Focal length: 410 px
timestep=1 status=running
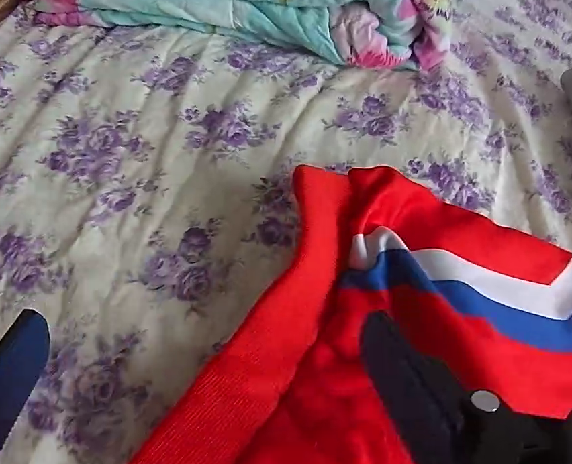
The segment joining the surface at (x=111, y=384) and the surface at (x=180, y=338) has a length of 4.2 cm.
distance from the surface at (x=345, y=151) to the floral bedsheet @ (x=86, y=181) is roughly 17.0 cm
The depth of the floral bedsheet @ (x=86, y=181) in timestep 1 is 24.3 cm.
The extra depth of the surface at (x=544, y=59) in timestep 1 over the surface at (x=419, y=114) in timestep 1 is 9.6 cm.
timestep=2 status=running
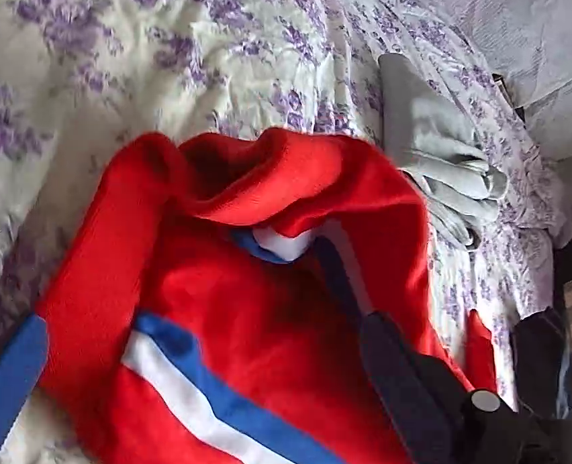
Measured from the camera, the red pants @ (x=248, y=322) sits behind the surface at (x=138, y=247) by 2.7 cm.
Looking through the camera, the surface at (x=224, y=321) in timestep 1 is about 20.4 cm away.
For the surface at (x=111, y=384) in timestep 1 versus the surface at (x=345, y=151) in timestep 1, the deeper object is the surface at (x=345, y=151) in timestep 1.
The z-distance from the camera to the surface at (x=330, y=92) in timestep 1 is 29.5 cm.
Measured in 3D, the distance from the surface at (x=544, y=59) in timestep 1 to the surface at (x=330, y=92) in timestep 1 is 30.1 cm.
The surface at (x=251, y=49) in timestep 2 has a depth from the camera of 32.0 cm.
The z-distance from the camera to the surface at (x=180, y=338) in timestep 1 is 19.8 cm.
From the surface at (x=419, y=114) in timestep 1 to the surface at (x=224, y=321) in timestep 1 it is 19.9 cm.
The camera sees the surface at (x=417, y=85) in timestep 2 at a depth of 50.9 cm.
